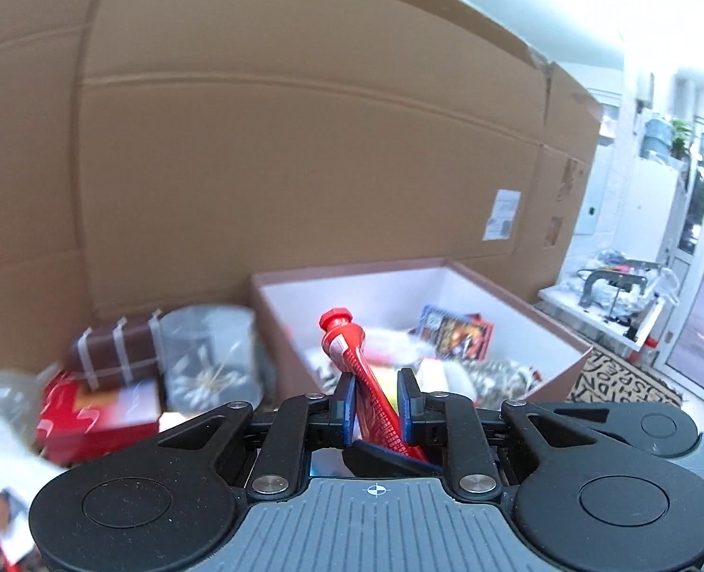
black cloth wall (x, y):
not in this picture
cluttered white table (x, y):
<610, 283>
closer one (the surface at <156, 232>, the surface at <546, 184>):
the surface at <156, 232>
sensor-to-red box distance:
25.6 centimeters
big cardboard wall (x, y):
<289, 165>
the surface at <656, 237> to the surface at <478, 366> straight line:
122.2 centimeters
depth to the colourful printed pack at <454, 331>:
41.7 centimeters
